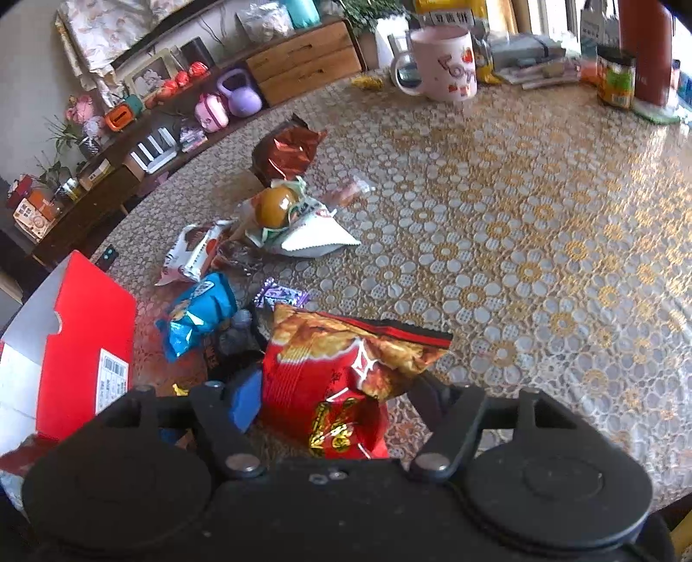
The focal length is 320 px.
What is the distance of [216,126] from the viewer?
55.45 inches

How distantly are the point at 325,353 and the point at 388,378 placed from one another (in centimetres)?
2.7

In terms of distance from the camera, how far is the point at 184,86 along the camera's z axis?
1256 mm

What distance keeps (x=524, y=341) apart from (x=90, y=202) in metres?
2.143

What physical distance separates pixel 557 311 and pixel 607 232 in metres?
0.098

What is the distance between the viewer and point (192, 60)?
125.2 cm

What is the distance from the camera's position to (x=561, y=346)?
0.171 m

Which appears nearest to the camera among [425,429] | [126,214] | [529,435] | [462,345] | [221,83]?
[529,435]

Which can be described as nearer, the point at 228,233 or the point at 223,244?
the point at 223,244

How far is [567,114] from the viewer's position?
283 millimetres

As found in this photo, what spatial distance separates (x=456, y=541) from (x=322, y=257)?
254mm

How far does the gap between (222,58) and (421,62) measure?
1.632 meters

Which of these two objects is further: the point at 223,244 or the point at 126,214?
the point at 126,214

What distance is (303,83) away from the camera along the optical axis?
1322 mm

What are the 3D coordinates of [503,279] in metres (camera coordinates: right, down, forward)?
(0.118, -0.011, 0.211)

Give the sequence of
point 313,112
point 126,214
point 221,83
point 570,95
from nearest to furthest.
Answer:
1. point 570,95
2. point 313,112
3. point 221,83
4. point 126,214

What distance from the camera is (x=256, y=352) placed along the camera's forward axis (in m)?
0.216

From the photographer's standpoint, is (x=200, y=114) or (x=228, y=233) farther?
(x=200, y=114)

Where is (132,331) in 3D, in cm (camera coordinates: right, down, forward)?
(-23.8, 4.3, 31.5)

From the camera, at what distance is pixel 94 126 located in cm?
130.4

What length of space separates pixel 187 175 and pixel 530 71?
1.941 feet

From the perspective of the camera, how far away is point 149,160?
1.549 m

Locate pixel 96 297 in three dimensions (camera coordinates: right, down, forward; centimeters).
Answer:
(-26.1, 0.3, 27.5)
